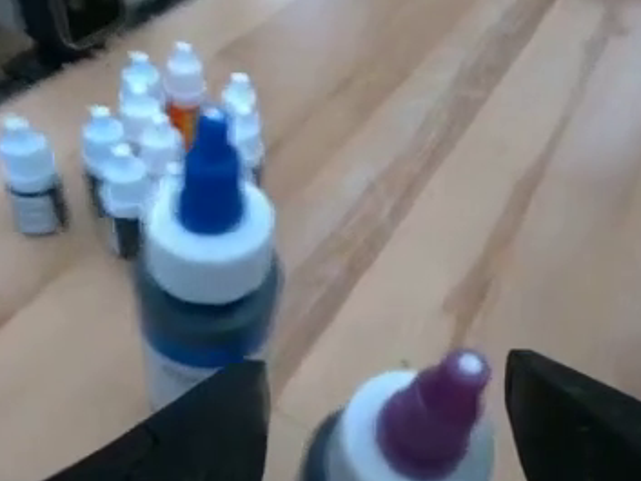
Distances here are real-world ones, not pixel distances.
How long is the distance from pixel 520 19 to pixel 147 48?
10.07 inches

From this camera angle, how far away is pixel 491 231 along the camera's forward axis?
272 millimetres

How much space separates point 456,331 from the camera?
0.231 metres

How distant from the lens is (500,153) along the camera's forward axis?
0.312 meters

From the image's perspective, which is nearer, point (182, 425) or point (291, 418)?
point (182, 425)

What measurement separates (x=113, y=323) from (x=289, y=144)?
125 mm

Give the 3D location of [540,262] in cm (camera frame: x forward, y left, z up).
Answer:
(26.4, -9.9, -1.0)

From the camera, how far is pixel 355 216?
0.264m

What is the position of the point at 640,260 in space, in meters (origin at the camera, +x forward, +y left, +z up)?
(0.274, -0.151, -0.010)

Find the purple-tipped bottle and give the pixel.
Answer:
[389,461]

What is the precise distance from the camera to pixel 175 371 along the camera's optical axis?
0.472 ft

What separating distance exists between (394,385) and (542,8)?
412 millimetres

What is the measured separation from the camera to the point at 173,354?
13.8 cm

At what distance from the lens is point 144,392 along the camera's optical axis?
0.195 metres

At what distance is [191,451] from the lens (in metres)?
0.067

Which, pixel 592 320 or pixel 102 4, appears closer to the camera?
pixel 592 320

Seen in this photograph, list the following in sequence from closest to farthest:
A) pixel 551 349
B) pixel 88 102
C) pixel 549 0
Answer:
pixel 551 349
pixel 88 102
pixel 549 0

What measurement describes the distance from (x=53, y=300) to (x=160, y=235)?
0.113m
